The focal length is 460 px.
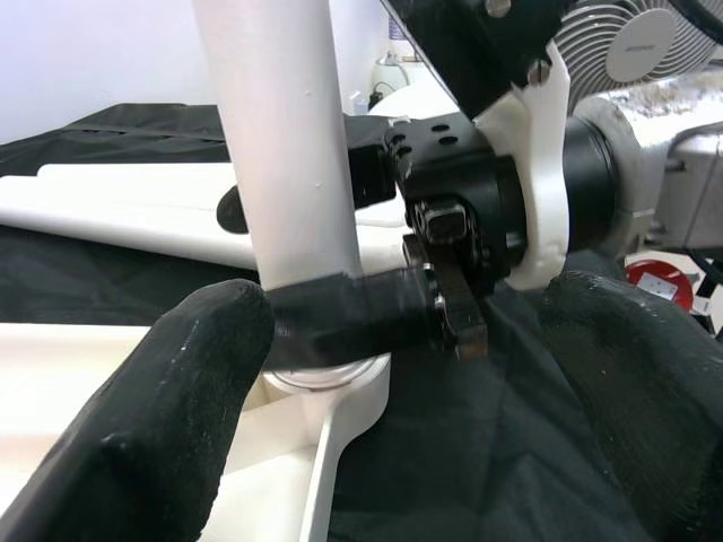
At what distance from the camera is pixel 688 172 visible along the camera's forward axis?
0.14 metres

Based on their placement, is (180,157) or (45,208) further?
(180,157)

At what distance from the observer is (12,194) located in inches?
12.02

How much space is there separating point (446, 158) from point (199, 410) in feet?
0.32

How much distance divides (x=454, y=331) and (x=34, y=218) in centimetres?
29.9

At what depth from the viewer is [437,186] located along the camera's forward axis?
0.434ft

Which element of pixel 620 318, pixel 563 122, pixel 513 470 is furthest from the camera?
pixel 513 470

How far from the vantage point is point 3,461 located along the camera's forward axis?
6.78 inches

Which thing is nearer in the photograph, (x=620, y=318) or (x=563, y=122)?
(x=620, y=318)

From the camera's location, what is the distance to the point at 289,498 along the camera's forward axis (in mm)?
155

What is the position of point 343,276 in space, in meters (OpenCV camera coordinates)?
(-0.006, 0.001, 0.136)

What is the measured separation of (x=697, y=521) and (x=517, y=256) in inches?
3.53

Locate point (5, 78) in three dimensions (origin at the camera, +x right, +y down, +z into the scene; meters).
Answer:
(-0.324, -0.175, 0.410)

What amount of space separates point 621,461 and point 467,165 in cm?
8.5

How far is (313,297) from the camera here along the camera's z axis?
129 millimetres

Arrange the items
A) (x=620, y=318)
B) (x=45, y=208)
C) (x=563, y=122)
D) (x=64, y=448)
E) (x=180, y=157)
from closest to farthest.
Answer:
(x=64, y=448)
(x=620, y=318)
(x=563, y=122)
(x=45, y=208)
(x=180, y=157)

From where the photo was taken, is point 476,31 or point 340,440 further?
point 340,440

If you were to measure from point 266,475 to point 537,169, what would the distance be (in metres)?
0.14

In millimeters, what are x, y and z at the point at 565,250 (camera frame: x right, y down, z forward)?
(61, -7, 138)

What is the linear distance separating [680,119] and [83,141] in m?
0.49

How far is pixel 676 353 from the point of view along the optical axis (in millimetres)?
66

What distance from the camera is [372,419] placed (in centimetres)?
18.3

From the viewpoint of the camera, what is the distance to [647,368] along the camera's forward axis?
6.9 centimetres
